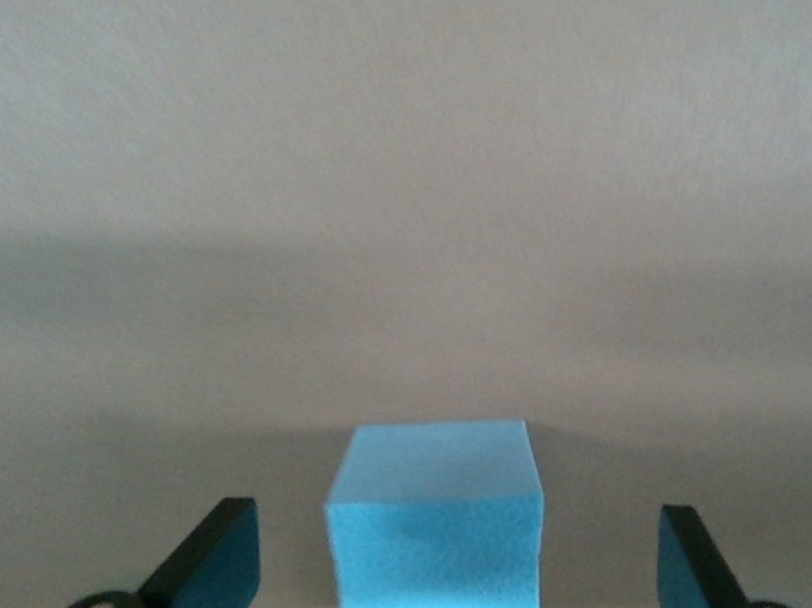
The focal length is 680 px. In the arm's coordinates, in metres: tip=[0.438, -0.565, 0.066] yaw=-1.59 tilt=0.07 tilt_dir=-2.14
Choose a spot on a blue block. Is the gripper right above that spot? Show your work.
Blue block: at (436, 559)
Going straight down, the gripper lands at: (460, 516)
Gap right in the picture ~ -0.007 m
Gap up in the picture ~ -0.012 m
Picture right, in the arm's axes = (cos(yaw), sin(yaw)) = (cos(-1.59), sin(-1.59)) = (-0.019, -1.000)
Picture up, in the arm's axes = (-sin(yaw), cos(yaw)) = (1.000, -0.019)
Move = gap right * picture right + gap up * picture up = -0.007 * (-0.019, -1.000) + (-0.012) * (1.000, -0.019) = (-0.012, 0.007) m
New position = tip + move = (0.438, -0.565) + (-0.012, 0.007) = (0.426, -0.558) m
Distance to move = sqrt((-0.012)**2 + 0.007**2) = 0.014 m
Lined up (within 0.02 m)? 0.014 < 0.02, so yes
